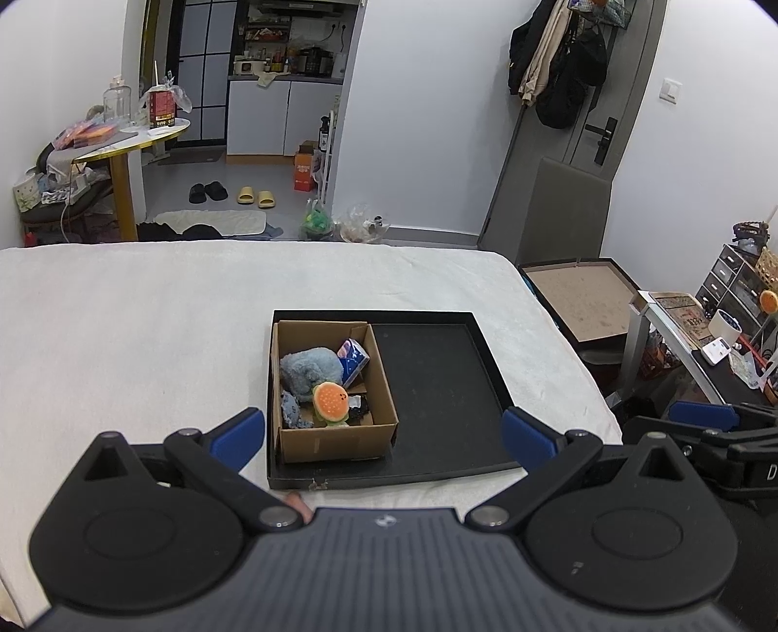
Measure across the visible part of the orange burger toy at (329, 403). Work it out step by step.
Real size: about 5.0 cm
Edges: (312, 403), (348, 403)
Apparent size = 348 - 312 = 36 px
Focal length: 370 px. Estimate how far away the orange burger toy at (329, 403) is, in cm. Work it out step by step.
Distance from the camera = focal length * real size / apparent size = 370 * 5.0 / 36 = 51.4 cm
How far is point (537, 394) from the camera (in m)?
0.65
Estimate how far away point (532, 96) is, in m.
1.24
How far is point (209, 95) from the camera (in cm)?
244.6
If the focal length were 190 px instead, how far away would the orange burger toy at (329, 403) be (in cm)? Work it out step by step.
Distance from the camera = focal length * real size / apparent size = 190 * 5.0 / 36 = 26.4 cm
